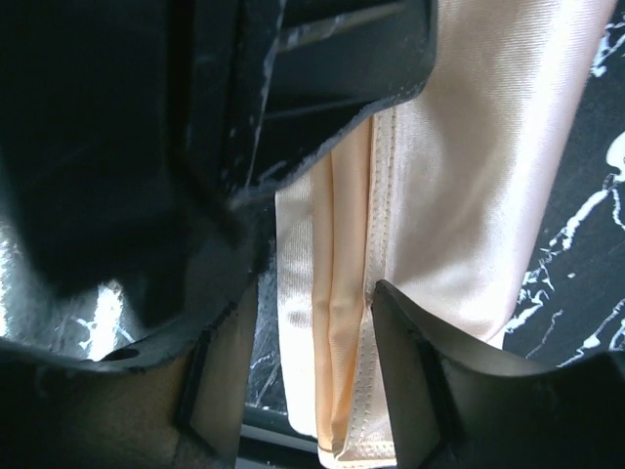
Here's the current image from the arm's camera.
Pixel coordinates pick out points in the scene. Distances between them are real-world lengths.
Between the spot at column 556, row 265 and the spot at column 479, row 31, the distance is 99mm.
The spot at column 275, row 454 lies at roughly 219mm from the camera.
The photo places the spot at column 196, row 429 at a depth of 76mm.
